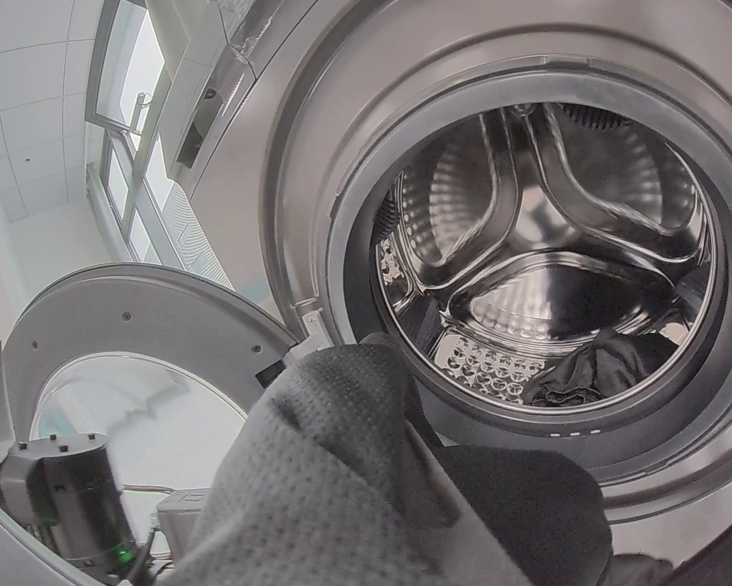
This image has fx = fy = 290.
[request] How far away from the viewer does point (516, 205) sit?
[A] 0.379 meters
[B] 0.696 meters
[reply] A
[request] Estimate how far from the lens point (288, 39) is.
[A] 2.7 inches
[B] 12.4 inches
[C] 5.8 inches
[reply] C
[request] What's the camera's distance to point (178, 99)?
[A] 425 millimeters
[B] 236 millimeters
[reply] B
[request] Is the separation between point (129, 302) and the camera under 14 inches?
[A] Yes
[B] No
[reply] A
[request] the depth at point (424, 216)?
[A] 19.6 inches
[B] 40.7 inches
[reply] A
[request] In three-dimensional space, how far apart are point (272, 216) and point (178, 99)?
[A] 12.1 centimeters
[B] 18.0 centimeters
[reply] B
